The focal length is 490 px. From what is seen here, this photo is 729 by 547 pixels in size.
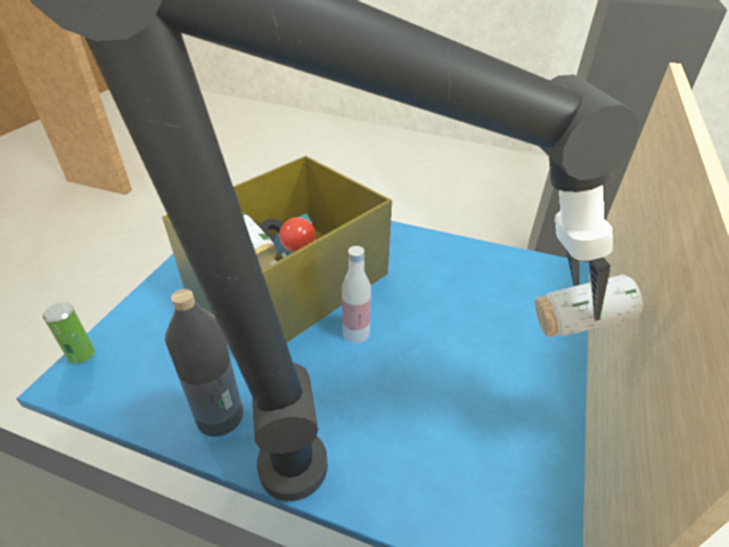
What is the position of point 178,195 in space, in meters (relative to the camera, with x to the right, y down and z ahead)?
(-0.167, -0.070, 0.437)

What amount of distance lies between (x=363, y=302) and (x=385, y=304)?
0.566ft

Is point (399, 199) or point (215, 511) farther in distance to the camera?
point (399, 199)

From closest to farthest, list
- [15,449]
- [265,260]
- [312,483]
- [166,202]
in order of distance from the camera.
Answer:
[166,202], [15,449], [312,483], [265,260]

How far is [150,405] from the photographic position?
0.940 m

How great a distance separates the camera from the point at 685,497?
0.478 metres

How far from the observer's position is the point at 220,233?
474 millimetres

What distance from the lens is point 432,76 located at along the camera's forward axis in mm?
446

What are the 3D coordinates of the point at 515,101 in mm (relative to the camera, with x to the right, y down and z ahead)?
(153, -173, 494)

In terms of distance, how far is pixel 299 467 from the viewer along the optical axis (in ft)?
2.577

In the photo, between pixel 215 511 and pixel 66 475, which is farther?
pixel 215 511

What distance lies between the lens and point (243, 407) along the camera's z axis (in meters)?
0.939

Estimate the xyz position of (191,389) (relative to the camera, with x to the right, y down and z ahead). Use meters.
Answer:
(-0.282, 0.189, 0.799)

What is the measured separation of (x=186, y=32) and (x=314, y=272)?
667 millimetres

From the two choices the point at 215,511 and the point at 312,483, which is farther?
the point at 215,511

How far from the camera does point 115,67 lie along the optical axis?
36.4 centimetres

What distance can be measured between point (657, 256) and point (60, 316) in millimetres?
1048

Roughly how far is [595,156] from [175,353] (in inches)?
25.02

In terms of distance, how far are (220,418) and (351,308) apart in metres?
0.324

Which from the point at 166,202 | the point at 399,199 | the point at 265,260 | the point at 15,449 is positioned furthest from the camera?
the point at 399,199

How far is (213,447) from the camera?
0.875m

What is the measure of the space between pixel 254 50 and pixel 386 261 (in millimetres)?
840

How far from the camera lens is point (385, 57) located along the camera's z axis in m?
0.421
